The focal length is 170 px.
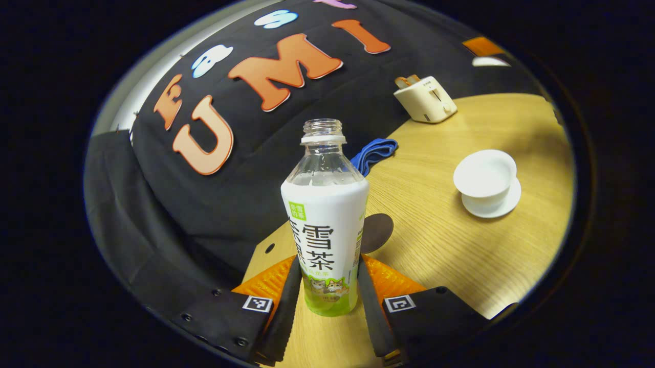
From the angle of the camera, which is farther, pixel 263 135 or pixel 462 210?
pixel 263 135

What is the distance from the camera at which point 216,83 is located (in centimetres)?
40.8

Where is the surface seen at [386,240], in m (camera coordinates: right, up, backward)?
(0.088, -0.092, -0.220)

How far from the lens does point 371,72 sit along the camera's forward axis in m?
0.430

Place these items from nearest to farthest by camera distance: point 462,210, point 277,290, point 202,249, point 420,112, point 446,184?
point 277,290
point 462,210
point 446,184
point 420,112
point 202,249

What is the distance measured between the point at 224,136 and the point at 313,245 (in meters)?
0.598

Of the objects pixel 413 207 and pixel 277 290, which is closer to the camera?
pixel 277 290

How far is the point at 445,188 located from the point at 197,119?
0.806m

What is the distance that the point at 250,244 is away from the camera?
0.674 meters

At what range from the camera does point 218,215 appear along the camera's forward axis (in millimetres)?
600

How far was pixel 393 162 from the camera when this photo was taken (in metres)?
0.417

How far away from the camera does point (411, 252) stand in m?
0.170

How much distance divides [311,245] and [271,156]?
516mm

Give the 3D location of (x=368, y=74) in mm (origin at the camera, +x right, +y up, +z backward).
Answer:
(146, 450, -437)

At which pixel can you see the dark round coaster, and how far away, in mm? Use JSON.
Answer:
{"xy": [377, 231], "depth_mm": 251}

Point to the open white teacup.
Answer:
(484, 175)

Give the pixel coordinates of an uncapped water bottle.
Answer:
(325, 220)

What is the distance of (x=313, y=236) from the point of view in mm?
92

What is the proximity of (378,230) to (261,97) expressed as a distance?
57.5 centimetres

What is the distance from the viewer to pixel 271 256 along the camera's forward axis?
17.71 inches
